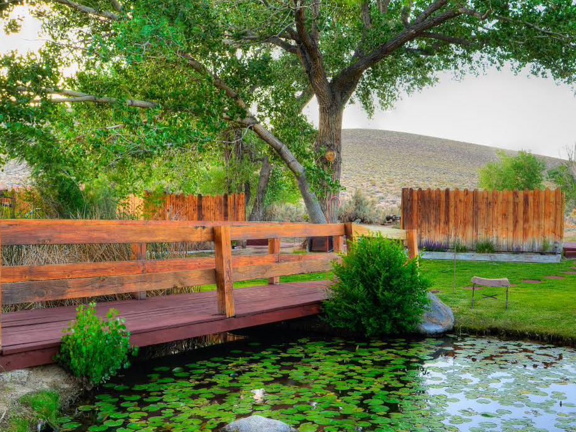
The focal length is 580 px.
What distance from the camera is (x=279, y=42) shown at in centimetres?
1301

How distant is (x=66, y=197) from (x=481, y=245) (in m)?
9.76

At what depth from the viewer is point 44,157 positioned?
9950 millimetres

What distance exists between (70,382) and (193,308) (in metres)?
1.95

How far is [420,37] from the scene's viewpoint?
13723 mm

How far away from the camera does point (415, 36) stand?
13.1 m

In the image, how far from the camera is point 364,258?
701cm

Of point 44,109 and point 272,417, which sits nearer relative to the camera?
point 272,417

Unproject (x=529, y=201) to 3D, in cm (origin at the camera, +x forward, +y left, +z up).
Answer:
(1402, -594, 36)

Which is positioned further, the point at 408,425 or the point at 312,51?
the point at 312,51

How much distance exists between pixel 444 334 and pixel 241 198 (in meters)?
11.9

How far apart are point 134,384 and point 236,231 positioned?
6.19 feet

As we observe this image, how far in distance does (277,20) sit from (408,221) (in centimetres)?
632

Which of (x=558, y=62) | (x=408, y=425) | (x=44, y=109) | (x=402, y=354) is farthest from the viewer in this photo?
(x=558, y=62)

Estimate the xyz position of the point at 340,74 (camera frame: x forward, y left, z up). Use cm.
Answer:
(1370, -123, 332)

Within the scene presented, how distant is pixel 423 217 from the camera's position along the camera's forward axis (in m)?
14.9

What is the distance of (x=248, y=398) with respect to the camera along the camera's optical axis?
4751 millimetres

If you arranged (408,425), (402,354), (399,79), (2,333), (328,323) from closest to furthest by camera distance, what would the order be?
1. (408,425)
2. (2,333)
3. (402,354)
4. (328,323)
5. (399,79)

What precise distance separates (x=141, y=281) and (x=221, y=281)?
2.80 ft

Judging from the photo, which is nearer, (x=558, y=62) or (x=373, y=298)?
(x=373, y=298)

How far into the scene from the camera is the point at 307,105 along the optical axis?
17141 mm

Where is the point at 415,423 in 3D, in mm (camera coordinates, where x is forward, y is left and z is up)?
(4139, -919, -1490)

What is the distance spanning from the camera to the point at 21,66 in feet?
34.1
